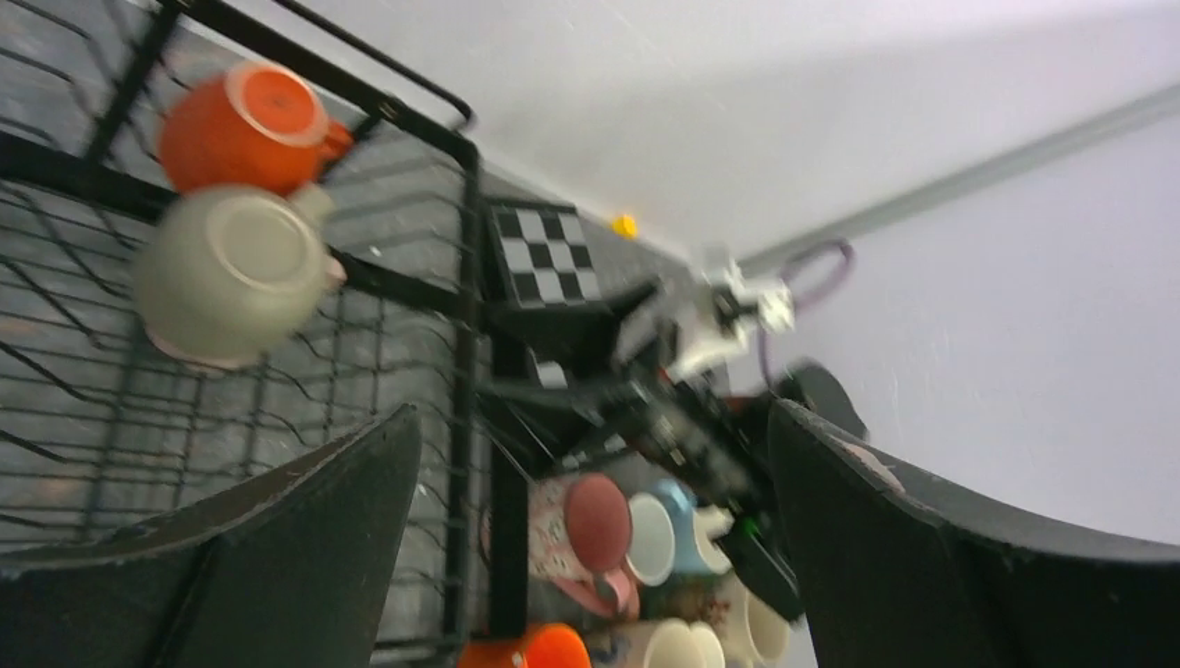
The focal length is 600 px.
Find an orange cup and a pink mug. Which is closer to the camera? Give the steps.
Orange cup: at (252, 132), depth ≈ 24.5 cm
Pink mug: at (579, 514), depth ≈ 51.0 cm
Compare the depths: 24.5 < 51.0
Answer: orange cup
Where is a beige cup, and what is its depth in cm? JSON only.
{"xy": [235, 274], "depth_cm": 22.2}
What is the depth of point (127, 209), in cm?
39.5
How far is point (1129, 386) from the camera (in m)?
0.705
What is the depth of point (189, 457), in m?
0.392
